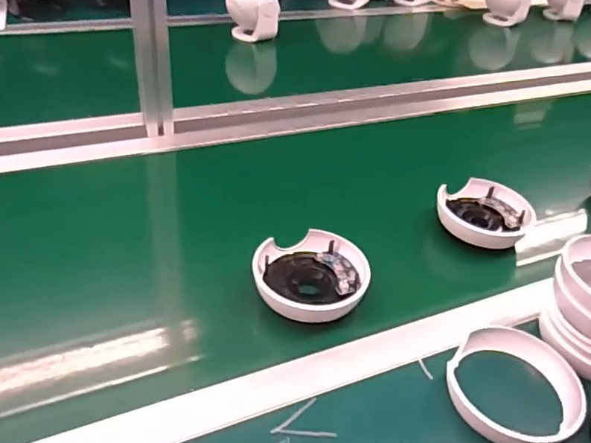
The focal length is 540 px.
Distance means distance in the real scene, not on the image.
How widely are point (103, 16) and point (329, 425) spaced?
3.950 ft

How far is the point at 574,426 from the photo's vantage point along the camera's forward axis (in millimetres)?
465

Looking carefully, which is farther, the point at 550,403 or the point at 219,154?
the point at 219,154

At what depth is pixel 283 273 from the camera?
58.8 centimetres

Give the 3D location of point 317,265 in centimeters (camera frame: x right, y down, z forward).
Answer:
(2.4, 4.8, 59.6)

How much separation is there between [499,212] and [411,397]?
31.0cm

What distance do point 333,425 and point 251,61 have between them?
36.64 inches

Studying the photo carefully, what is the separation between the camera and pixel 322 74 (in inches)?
71.18

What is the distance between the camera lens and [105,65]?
4.535ft

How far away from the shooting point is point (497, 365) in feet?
1.704

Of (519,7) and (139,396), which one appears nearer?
(139,396)

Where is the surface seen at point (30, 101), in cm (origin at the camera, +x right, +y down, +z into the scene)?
(-65.4, -29.8, 135.9)

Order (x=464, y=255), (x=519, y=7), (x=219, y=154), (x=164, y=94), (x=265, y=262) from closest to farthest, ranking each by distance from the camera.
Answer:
(x=265, y=262) < (x=464, y=255) < (x=164, y=94) < (x=219, y=154) < (x=519, y=7)

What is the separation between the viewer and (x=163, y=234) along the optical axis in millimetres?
924

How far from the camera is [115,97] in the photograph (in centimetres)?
142.2

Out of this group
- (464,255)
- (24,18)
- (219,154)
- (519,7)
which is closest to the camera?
(464,255)

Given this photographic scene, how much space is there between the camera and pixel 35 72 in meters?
1.332

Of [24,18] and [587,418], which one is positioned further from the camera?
[24,18]

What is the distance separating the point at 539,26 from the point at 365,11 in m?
0.538

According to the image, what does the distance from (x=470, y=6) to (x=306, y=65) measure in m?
0.539

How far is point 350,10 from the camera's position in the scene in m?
1.464

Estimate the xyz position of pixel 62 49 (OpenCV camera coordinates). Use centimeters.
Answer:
(-56.9, -42.1, 133.5)

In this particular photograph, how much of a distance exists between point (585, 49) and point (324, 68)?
81.6cm
